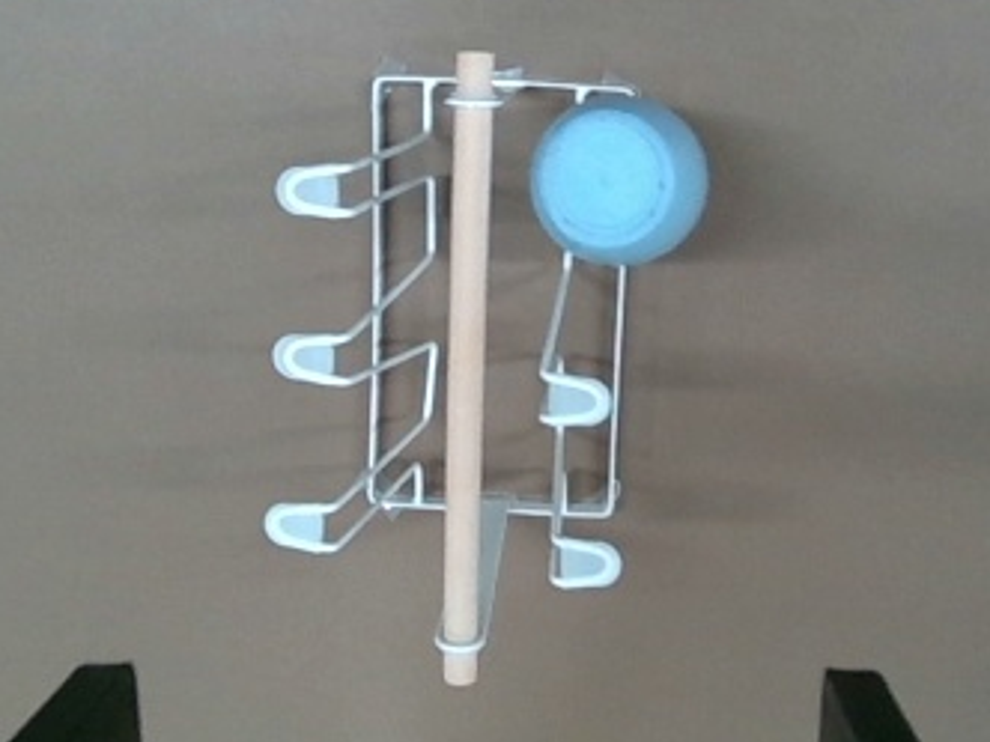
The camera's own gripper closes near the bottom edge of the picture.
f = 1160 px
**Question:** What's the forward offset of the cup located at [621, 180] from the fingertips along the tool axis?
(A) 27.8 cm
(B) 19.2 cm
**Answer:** (A) 27.8 cm

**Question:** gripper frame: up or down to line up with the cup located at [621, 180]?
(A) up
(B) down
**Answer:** (A) up

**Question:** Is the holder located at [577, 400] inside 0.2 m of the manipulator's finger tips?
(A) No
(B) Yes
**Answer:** (A) No

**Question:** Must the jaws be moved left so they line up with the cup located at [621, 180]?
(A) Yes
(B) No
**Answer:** (B) No

